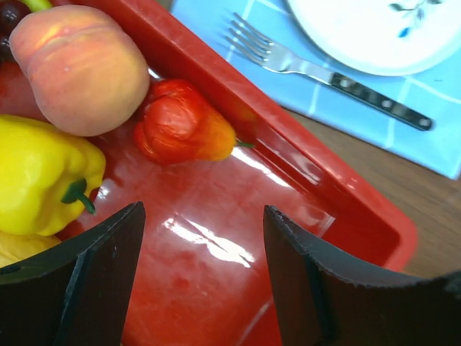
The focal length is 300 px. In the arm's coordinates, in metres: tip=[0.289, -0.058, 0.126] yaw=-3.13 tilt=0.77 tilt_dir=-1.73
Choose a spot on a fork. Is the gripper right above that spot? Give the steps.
Fork: at (256, 45)
Where the gripper would land: (187, 182)
Offset right in the image ≈ 0.057 m
Offset up in the image ≈ 0.114 m
Image right, in the arm's axes = (cos(yaw), sin(yaw)) = (cos(-3.13), sin(-3.13)) = (-1.000, -0.012)
Image up, in the arm's axes = (-sin(yaw), cos(yaw)) = (0.012, -1.000)
Move = offset right × image right + offset up × image up = 0.057 × (-1.000, -0.012) + 0.114 × (0.012, -1.000) = (-0.056, -0.115) m
Goal = tip + move = (0.289, -0.058) + (-0.056, -0.115) = (0.233, -0.173) m
Distance to move = √((-0.056)² + (-0.115)²) = 0.128 m
Lined up (within 0.02 m)? 0.128 ≥ 0.02, so no
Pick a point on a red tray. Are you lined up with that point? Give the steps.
Red tray: at (201, 292)
Where the gripper would land: (187, 182)
Offset right in the image ≈ 0.013 m
Offset up in the image ≈ -0.099 m
Image right, in the arm's axes = (cos(yaw), sin(yaw)) = (cos(-3.13), sin(-3.13)) = (-1.000, -0.012)
Image up, in the arm's axes = (-sin(yaw), cos(yaw)) = (0.012, -1.000)
Move = offset right × image right + offset up × image up = 0.013 × (-1.000, -0.012) + (-0.099) × (0.012, -1.000) = (-0.014, 0.099) m
Goal = tip + move = (0.289, -0.058) + (-0.014, 0.099) = (0.275, 0.041) m
Distance to move = √((-0.014)² + 0.099²) = 0.100 m
Lined up (within 0.02 m)? 0.100 ≥ 0.02, so no
